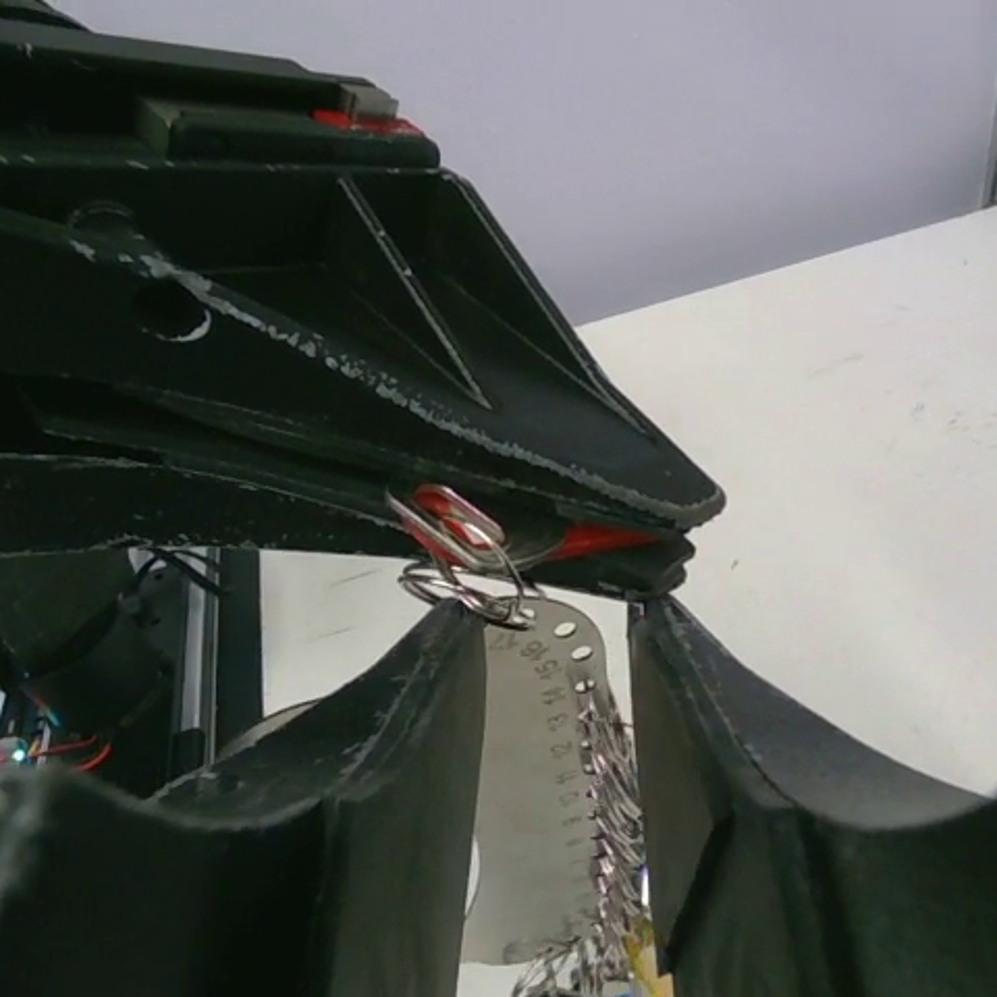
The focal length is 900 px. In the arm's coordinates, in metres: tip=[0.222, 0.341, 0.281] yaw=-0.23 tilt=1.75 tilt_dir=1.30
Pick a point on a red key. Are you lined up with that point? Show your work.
Red key: at (601, 541)
Spot straight below the gripper: (540, 605)
Error right in the image ≈ 0.012 m
Error up in the image ≈ 0.002 m
Image right, in the arm's axes = (cos(yaw), sin(yaw)) = (cos(-0.23), sin(-0.23)) = (0.974, -0.228)
Image up, in the arm's axes = (-sin(yaw), cos(yaw)) = (0.228, 0.974)
Move = error right × image right + error up × image up = 0.012 × (0.974, -0.228) + 0.002 × (0.228, 0.974) = (0.012, -0.001) m
New position = tip + move = (0.222, 0.341) + (0.012, -0.001) = (0.234, 0.340) m
Distance to move = √(0.012² + (-0.001)²) = 0.012 m
Lined up (within 0.02 m)? 0.012 < 0.02, so yes
